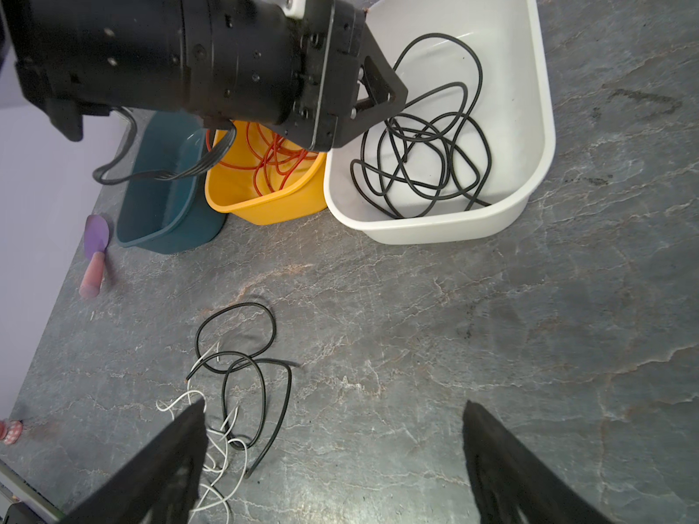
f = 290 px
Operator: From this vantage point, how far off is point (x=48, y=397)?
Robot: 46.2 cm
Operator: How much farther from the viewer is point (x=677, y=402) than point (x=150, y=482)?
Robot: 11.1 cm
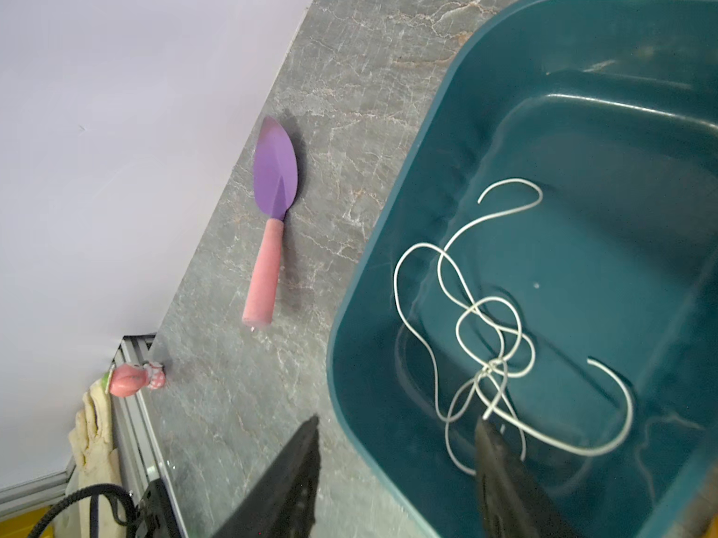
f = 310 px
Operator: From this vantage point, how far off is point (x=385, y=215)?
Robot: 18.4 cm
Operator: How much farther from the viewer is point (x=238, y=444) than point (x=570, y=275)?
Robot: 18.3 cm
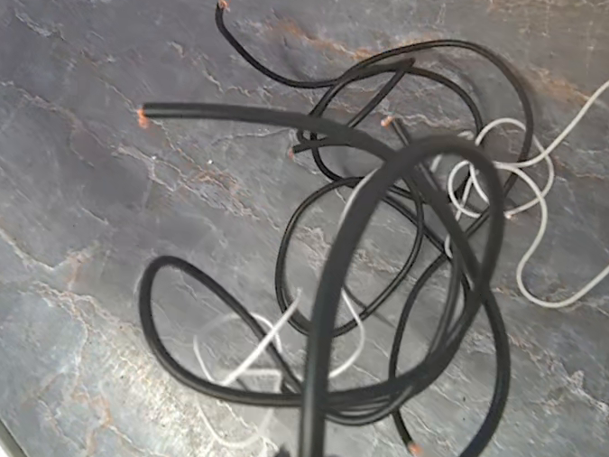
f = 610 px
Operator: From this vantage point, how far off is point (x=110, y=6)?
Robot: 35.7 cm
Operator: How much farther from the viewer is point (x=59, y=229) than point (x=575, y=289)?
Robot: 7.2 cm
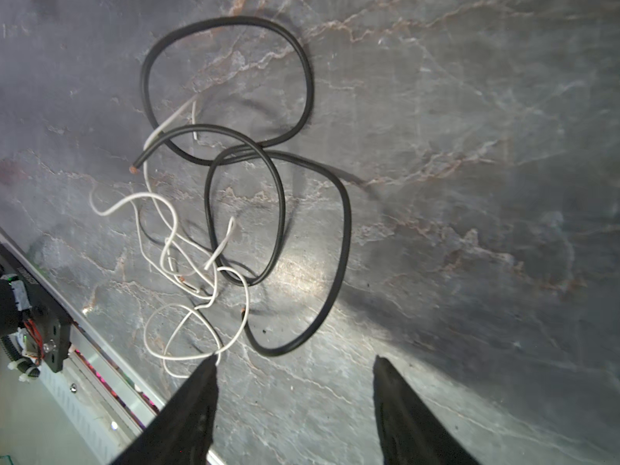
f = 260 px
Operator: From this vantage point, how far off is point (x=202, y=311)?
Robot: 17.8 cm
